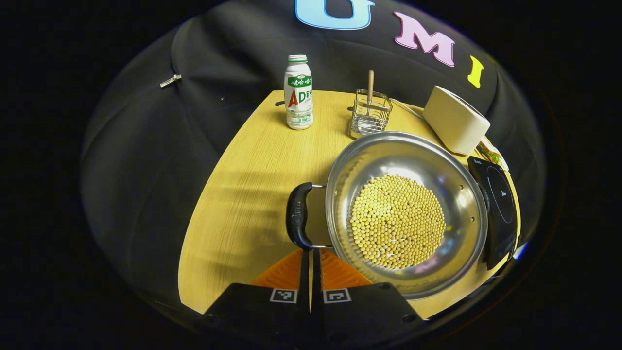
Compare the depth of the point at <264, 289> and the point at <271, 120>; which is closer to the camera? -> Going with the point at <264, 289>.
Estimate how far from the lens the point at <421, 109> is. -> Looks like 19.9 inches.
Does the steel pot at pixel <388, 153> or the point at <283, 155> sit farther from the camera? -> Farther: the point at <283, 155>
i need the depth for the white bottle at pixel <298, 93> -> Somewhere near 10.3 inches.
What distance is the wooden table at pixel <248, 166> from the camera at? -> Somewhere near 10.8 inches.
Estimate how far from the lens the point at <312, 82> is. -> Close to 21.0 inches.
